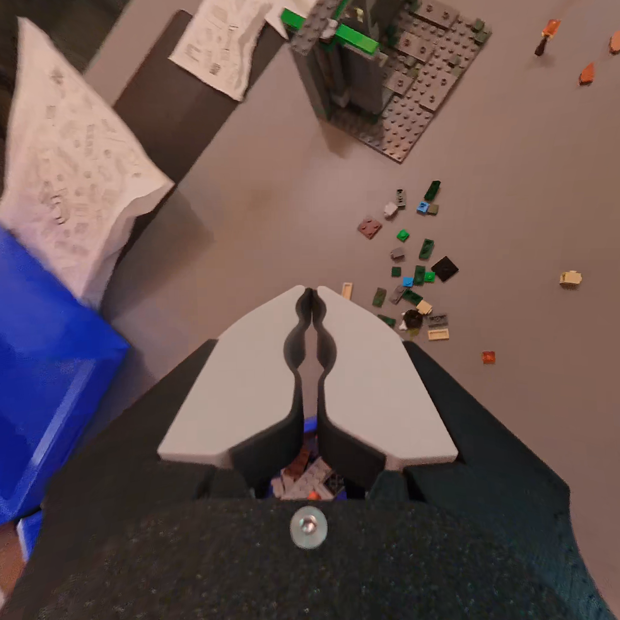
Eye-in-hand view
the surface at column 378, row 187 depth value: 28.2 centimetres
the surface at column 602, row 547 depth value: 22.4 centimetres
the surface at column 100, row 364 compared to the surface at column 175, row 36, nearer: the surface at column 100, row 364
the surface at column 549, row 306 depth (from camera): 24.2 centimetres
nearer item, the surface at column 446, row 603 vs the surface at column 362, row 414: the surface at column 446, row 603
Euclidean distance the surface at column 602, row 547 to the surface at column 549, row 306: 18.0 centimetres
